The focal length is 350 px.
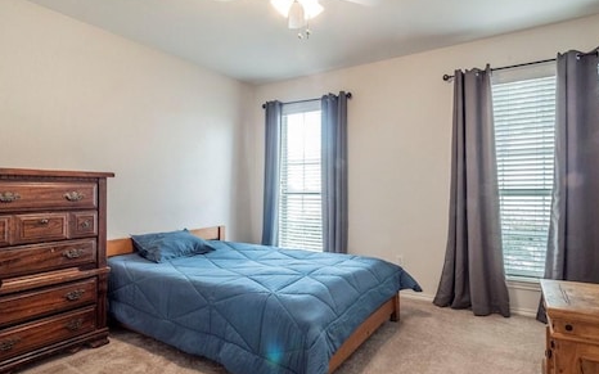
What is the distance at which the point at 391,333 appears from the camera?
2.78m

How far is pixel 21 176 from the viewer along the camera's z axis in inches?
83.6

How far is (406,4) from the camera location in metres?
2.75

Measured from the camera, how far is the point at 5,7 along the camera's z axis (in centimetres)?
248

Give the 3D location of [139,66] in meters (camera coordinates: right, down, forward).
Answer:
(-1.56, -1.17, 3.40)

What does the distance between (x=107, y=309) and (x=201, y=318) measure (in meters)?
1.03

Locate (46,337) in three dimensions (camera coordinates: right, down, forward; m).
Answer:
(-1.63, 0.97, 2.22)

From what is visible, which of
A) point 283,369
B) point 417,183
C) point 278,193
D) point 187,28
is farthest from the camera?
point 278,193

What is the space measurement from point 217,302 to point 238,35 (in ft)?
7.79

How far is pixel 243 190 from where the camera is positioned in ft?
15.5

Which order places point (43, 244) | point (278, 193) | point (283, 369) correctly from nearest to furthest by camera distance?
point (283, 369) → point (43, 244) → point (278, 193)

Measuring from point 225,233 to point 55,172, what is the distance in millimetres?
2359

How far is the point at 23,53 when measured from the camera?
2.57 meters

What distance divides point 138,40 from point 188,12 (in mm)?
833

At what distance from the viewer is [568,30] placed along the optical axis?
3092 millimetres

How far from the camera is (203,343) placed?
6.97 ft

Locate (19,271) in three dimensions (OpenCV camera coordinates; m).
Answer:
(-1.72, 0.52, 2.12)

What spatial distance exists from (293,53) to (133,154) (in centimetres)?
191

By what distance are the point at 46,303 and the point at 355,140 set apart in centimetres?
319

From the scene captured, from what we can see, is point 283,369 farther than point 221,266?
No

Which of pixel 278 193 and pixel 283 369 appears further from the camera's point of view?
pixel 278 193

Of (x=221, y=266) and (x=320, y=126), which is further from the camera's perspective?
(x=320, y=126)

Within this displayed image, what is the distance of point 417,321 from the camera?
3.03 m
